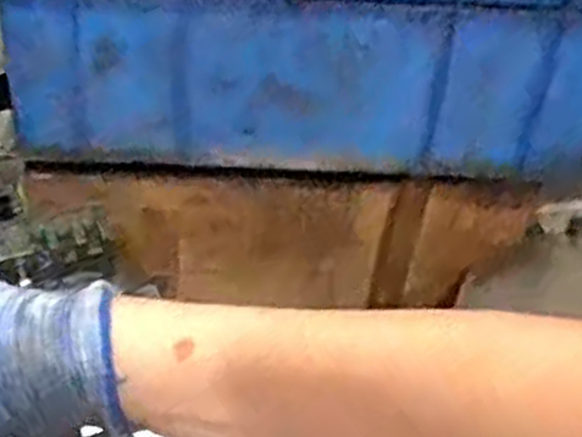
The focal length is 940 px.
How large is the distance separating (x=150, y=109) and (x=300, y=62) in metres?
0.10

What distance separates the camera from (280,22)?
54.9 cm

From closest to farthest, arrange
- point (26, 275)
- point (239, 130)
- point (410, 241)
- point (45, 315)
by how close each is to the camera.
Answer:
point (45, 315) → point (26, 275) → point (239, 130) → point (410, 241)

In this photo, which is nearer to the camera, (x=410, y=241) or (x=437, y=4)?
(x=437, y=4)

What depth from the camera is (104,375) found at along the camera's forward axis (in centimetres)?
28.5

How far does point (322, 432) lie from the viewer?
29.8 cm

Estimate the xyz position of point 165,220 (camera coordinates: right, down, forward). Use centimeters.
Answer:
(-8.6, 0.1, 64.1)

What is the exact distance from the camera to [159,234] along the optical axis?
64.6 cm

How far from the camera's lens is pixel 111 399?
0.952ft

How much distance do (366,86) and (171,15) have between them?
128 millimetres

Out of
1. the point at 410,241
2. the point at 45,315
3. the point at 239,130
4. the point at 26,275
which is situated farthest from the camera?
the point at 410,241

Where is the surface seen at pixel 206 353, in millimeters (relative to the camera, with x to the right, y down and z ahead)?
(-26, 42, 293)

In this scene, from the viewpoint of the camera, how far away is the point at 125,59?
0.56 metres

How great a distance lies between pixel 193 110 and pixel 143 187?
0.240ft

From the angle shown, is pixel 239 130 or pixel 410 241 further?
pixel 410 241

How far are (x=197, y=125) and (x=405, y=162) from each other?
14.0cm

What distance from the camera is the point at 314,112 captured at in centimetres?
59.1

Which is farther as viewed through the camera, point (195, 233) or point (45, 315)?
point (195, 233)

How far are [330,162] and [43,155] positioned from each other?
0.611 ft

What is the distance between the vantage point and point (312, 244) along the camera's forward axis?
2.191ft

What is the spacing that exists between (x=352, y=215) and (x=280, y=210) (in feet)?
0.17

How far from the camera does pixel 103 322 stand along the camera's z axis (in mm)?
288

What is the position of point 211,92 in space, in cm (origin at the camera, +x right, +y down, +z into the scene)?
(-4.9, -7.8, 57.8)
